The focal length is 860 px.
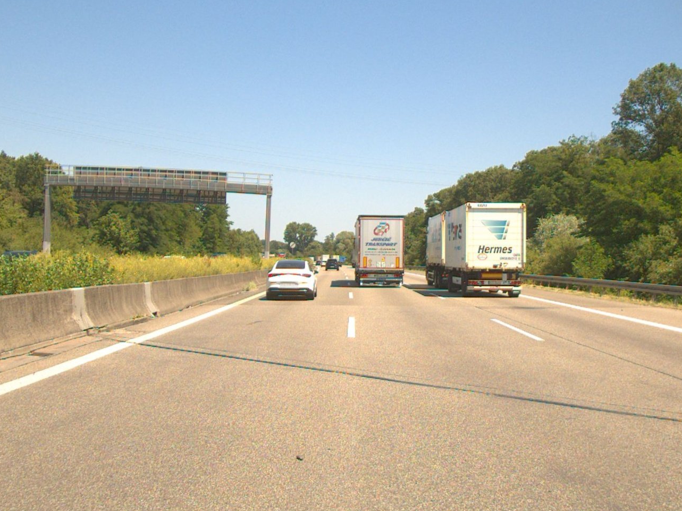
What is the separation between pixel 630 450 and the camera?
6.81m

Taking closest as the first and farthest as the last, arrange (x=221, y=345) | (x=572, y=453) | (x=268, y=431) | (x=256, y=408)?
(x=572, y=453)
(x=268, y=431)
(x=256, y=408)
(x=221, y=345)

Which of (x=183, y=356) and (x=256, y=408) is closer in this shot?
(x=256, y=408)

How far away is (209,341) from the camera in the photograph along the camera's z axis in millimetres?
15550

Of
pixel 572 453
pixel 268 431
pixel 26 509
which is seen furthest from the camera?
pixel 268 431

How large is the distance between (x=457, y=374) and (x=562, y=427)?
11.8ft

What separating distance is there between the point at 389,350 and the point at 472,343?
2.06 metres

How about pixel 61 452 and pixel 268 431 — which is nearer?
pixel 61 452

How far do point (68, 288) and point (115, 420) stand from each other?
8.99 m

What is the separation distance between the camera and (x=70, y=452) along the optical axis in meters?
6.62

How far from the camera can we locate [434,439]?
23.7ft

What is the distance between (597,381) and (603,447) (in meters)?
3.95

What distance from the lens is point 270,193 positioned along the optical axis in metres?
75.0

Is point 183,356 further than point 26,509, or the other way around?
point 183,356

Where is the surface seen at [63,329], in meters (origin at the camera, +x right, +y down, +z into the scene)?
(-4.93, 1.26, 15.41)

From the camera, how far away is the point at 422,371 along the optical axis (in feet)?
38.5

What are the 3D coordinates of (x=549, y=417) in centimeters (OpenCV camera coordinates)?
(201, 150, 825)

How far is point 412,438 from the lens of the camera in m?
7.25

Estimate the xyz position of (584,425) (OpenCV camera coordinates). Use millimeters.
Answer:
(2232, 1487, 7827)

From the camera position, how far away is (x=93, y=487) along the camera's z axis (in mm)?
5687

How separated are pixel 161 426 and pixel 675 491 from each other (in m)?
4.37

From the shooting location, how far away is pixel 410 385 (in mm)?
10334

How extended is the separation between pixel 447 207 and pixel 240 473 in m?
38.5
